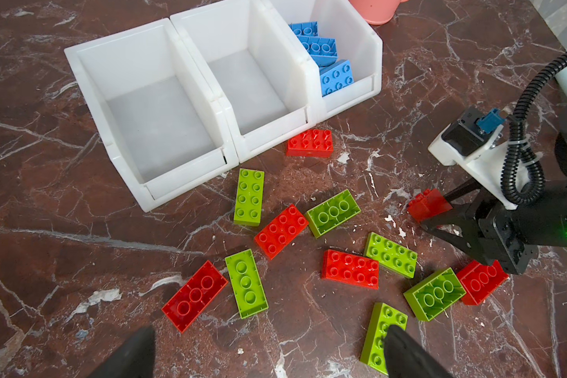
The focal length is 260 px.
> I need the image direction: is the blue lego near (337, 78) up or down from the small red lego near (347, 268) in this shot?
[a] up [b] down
a
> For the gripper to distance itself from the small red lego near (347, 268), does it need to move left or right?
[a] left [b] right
a
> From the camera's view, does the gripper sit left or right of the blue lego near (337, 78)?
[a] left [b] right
a
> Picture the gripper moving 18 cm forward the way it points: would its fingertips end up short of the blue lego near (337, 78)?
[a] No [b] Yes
b
